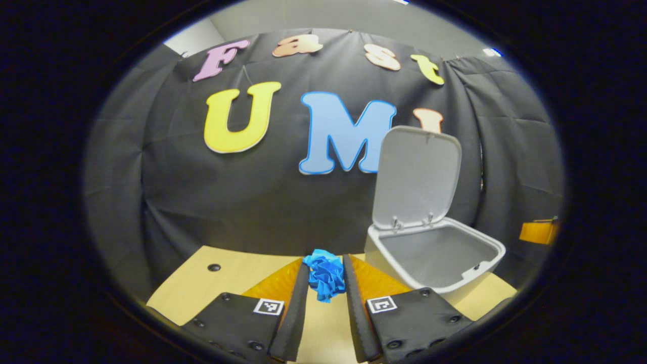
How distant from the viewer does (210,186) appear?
0.532 m

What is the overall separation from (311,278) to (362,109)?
0.621 meters

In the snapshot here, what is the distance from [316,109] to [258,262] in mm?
688

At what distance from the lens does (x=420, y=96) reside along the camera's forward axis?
55.0 centimetres

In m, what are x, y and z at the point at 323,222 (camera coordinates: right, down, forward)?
(0.003, 0.151, 0.596)

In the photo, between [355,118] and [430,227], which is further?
[355,118]

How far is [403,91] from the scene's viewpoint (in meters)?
0.540

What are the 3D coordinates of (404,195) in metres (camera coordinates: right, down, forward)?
(0.155, 0.019, 0.280)

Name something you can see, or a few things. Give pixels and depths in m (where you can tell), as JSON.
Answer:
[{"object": "white bin", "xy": [435, 259]}, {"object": "crumpled blue paper ball", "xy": [324, 279], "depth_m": 0.104}]

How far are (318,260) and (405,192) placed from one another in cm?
23.1

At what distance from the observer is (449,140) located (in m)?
0.255

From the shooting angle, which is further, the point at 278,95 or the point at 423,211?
the point at 278,95

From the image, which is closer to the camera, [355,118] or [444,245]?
[444,245]

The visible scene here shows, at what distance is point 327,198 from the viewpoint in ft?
1.907

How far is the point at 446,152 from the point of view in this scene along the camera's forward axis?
0.264 meters

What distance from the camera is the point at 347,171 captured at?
1.874 feet

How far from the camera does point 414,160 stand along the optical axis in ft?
0.861

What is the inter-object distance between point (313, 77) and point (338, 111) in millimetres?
208
